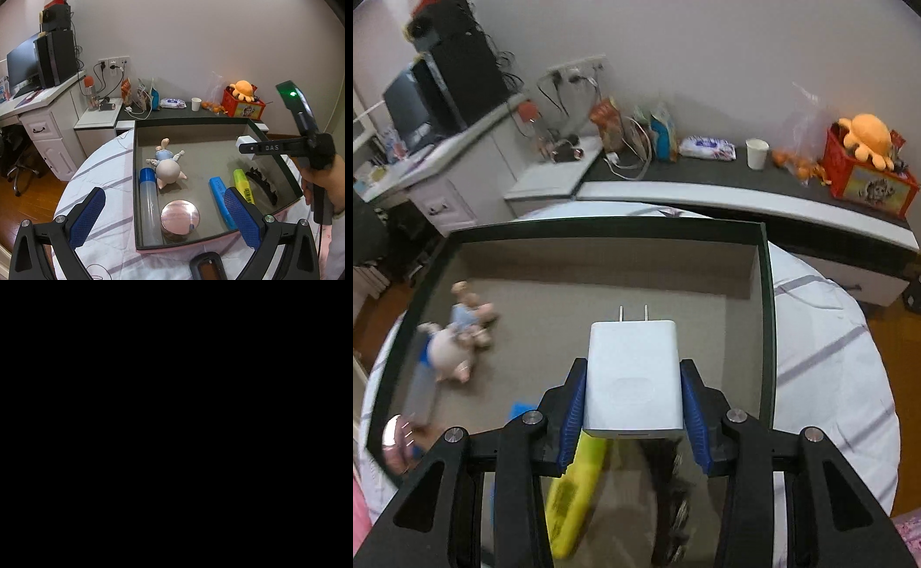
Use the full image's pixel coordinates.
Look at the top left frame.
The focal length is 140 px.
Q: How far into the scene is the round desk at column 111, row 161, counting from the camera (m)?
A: It's 0.27m away.
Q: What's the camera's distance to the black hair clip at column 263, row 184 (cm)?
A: I'd say 24cm.
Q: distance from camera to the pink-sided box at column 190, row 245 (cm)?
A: Roughly 13cm from the viewpoint.
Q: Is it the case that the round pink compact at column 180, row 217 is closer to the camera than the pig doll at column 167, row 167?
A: Yep
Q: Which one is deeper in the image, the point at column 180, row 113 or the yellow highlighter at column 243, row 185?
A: I'd go with the point at column 180, row 113.
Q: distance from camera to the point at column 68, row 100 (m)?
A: 0.72m, roughly.
